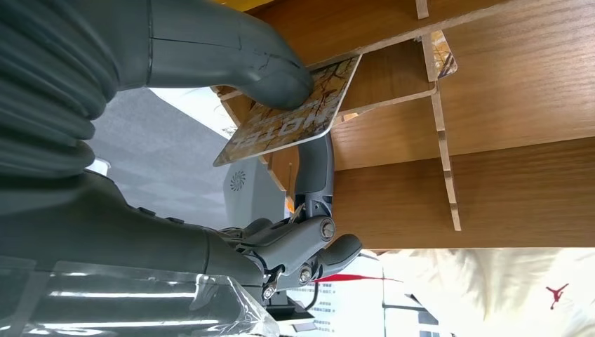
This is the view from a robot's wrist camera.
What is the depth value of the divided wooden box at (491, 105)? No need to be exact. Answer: 0.18 metres
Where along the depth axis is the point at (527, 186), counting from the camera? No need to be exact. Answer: 0.18 metres
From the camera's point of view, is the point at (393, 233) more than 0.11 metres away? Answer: Yes
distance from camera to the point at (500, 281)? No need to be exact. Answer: 0.60 metres
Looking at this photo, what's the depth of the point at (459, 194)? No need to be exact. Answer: 0.20 metres
